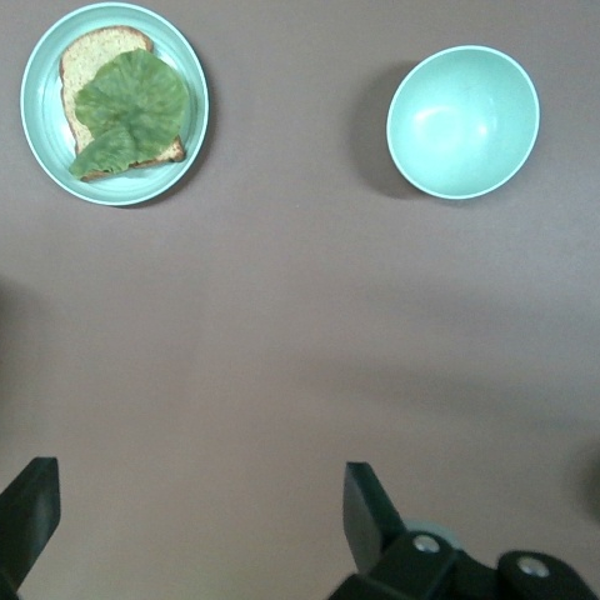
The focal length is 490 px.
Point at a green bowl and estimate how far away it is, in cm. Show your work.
Position in the image: (463, 119)
Endpoints: (430, 56), (495, 187)
Size in pixels = √((495 − 430)² + (187 − 56)²) = 146 px
Physical size ≈ 13.6 cm
Distance from the camera = focal length × physical size ÷ size in pixels = 490 × 13.6 ÷ 146 = 45.6 cm
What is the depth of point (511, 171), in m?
0.452
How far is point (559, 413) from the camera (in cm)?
53.3
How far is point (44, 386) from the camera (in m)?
0.590
